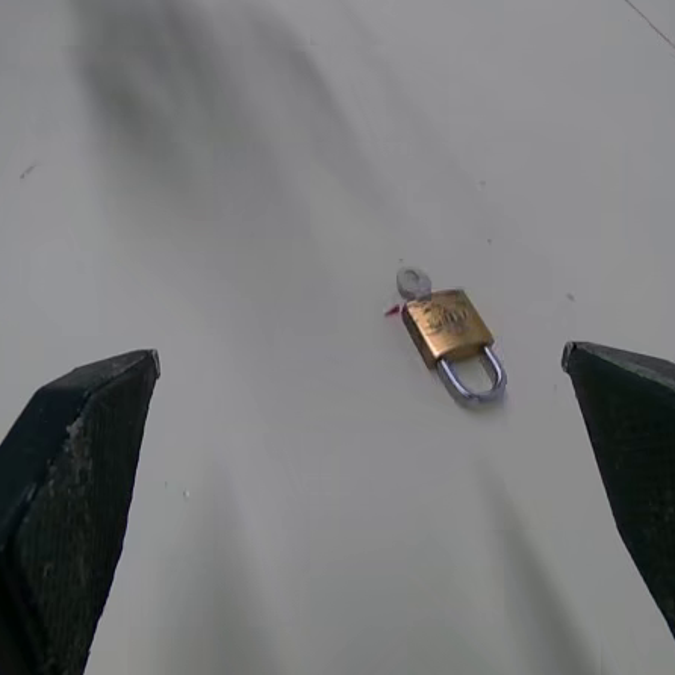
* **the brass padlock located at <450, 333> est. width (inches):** 1
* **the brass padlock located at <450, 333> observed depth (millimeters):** 197
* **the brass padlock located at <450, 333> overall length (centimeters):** 4
